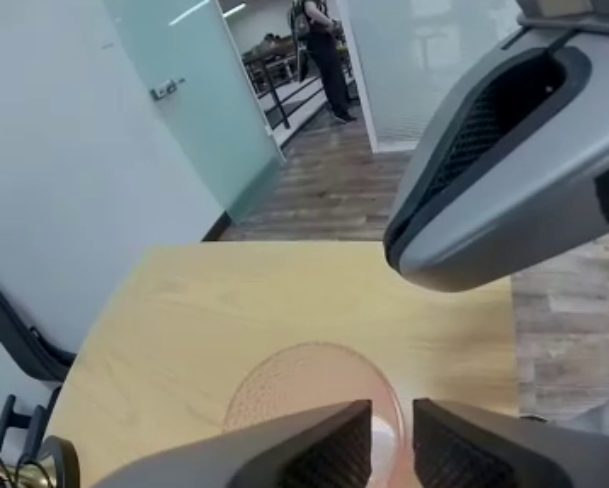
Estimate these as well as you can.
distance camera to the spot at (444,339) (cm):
17
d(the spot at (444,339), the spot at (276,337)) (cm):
15
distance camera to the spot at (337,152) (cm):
231
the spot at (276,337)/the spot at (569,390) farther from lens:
spot at (569,390)
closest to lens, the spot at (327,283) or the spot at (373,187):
spot at (327,283)
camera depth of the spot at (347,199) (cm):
176
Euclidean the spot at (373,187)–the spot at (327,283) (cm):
162
